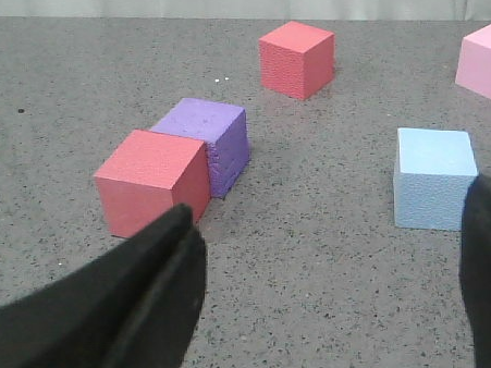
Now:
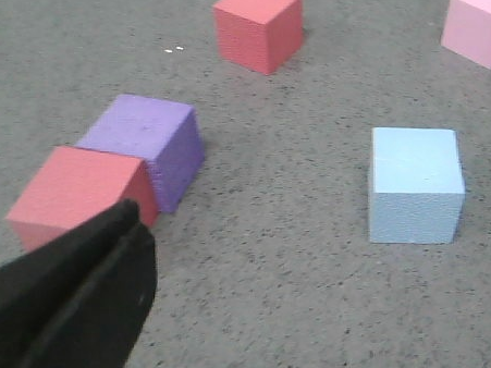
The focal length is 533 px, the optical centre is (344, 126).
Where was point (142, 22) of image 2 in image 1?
[193, 58]
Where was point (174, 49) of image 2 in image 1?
[222, 79]
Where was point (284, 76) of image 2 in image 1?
[317, 102]
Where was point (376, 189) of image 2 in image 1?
[401, 171]
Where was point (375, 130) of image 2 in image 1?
[399, 130]
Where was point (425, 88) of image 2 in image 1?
[441, 114]
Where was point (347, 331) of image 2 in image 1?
[377, 291]
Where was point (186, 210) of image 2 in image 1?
[234, 197]
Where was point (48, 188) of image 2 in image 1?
[128, 158]
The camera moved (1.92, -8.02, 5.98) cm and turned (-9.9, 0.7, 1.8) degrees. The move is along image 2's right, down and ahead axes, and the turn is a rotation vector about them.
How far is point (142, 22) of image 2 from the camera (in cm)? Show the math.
Match in image 1: (193, 58)
Lens distortion: small
With the camera's turn undone = (193, 58) rotated by (9.9, -0.7, -1.8) degrees = (176, -34)
Shift in y = -34 - 22 = -56 px
Pixels from centre = -34 - 126 = -160 px
Depth = (focal length × move down - pixels from centre × move ahead) / shift = (533 × (-8.02) - (-160) × 5.98) / (-56) = (-4274.66 - (-956.8)) / (-56) = -3317.86 / (-56) = 59.2 cm
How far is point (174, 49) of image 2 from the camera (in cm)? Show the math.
Match in image 1: (222, 79)
Lens distortion: small
With the camera's turn undone = (222, 79) rotated by (9.9, -0.7, -1.8) degrees = (208, -12)
Shift in y = -12 - 49 = -61 px
Pixels from centre = -12 - 126 = -138 px
Depth = (focal length × move down - pixels from centre × move ahead) / shift = (533 × (-8.02) - (-138) × 5.98) / (-61) = (-4274.66 - (-825.24)) / (-61) = -3449.42 / (-61) = 56.5 cm
